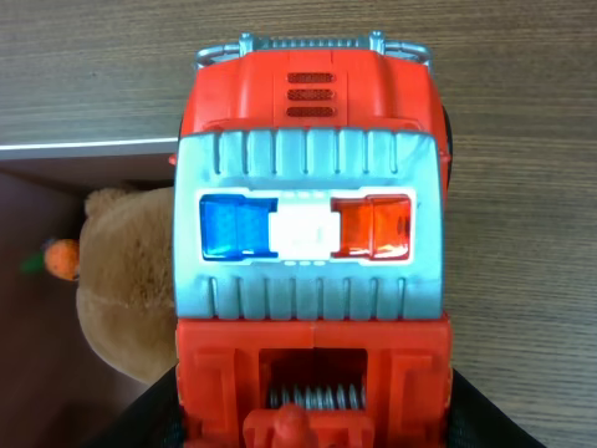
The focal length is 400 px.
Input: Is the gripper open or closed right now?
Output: It's open, with its dark fingers apart at the bottom of the picture.
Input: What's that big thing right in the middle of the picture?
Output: It's a red toy truck with a silvery-blue roof.
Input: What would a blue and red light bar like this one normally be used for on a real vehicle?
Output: It flashes to warn people that an emergency vehicle is coming through or at work.
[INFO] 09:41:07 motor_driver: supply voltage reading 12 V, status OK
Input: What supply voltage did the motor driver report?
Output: The motor driver reported a supply voltage of 12 V.
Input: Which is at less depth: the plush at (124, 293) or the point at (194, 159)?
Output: The point at (194, 159)
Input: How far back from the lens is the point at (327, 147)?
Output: ~66 mm
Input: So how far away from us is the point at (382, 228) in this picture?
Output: ~66 mm
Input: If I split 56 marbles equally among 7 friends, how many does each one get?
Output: 8 marbles each
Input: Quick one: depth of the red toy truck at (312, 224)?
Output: ~66 mm
